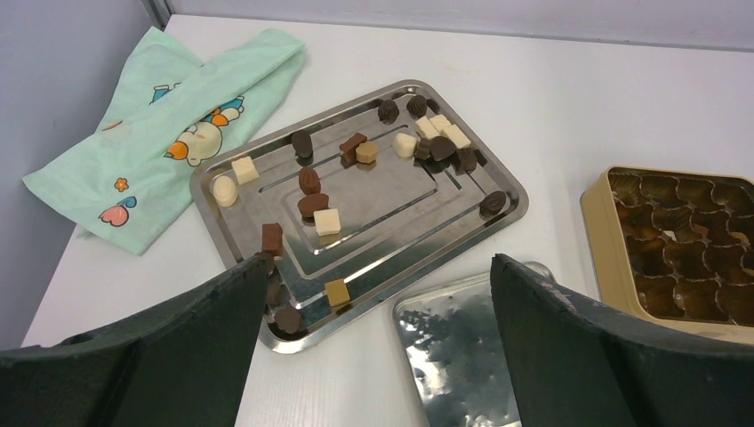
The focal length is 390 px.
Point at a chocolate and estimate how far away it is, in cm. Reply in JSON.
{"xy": [312, 204], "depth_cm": 43.9}
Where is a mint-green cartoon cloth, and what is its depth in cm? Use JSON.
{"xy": [114, 182], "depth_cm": 42.3}
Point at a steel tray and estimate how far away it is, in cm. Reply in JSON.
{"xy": [406, 204], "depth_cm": 46.3}
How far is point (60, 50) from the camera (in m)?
0.443
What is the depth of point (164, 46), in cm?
54.6
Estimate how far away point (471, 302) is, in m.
0.407
